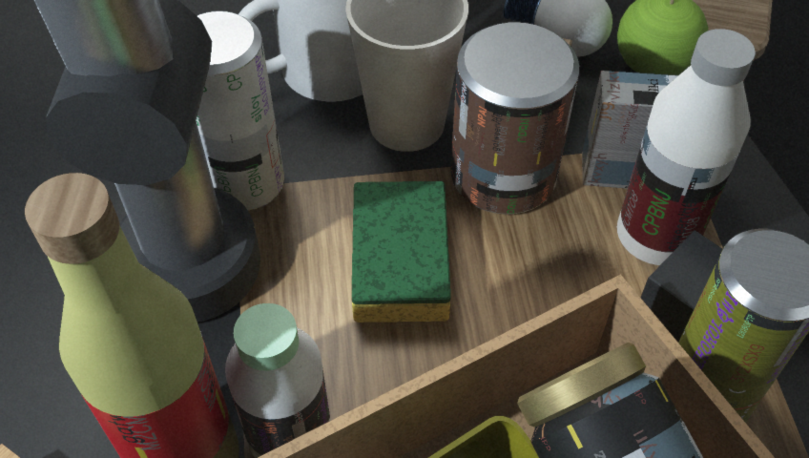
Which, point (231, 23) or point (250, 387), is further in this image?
point (231, 23)

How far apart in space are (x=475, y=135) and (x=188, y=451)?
25.4 centimetres

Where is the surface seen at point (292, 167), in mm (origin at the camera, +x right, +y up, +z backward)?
(-79, 43, -653)

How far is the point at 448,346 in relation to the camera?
56.7 cm

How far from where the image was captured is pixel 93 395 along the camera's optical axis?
404mm

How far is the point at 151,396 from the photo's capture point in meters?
0.406

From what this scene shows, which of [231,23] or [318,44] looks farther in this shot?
[318,44]

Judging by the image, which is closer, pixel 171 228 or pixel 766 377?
pixel 766 377

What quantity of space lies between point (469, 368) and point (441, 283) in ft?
0.296

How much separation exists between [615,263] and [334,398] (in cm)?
20.3

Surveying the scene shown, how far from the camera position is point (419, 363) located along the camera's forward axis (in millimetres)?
561

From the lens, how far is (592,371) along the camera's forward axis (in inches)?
15.68

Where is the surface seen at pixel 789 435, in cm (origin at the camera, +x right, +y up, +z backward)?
(22.1, -11.9, -53.3)

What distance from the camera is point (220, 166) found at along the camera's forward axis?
1.934ft

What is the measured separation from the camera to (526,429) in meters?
0.532

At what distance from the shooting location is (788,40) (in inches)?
83.16

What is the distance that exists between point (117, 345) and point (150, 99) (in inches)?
4.64
